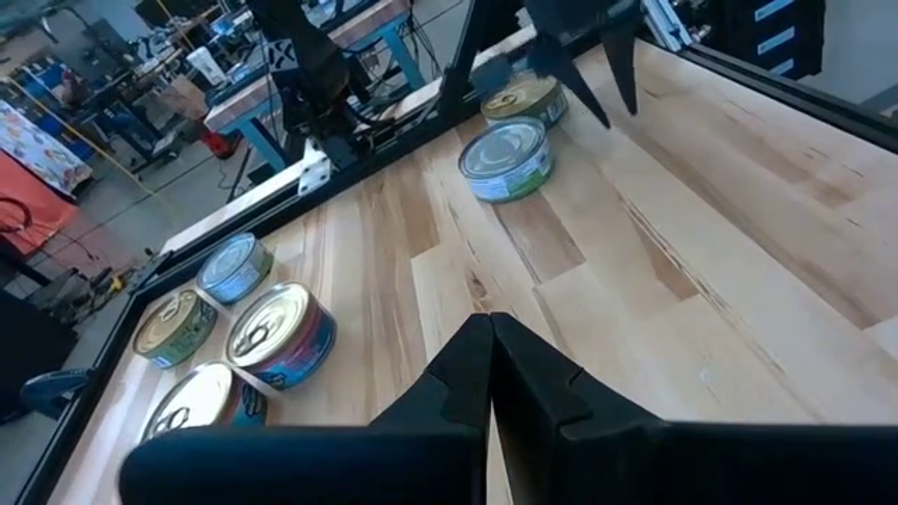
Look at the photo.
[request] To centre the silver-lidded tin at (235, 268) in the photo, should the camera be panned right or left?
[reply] left
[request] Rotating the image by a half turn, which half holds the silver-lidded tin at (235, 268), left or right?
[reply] right
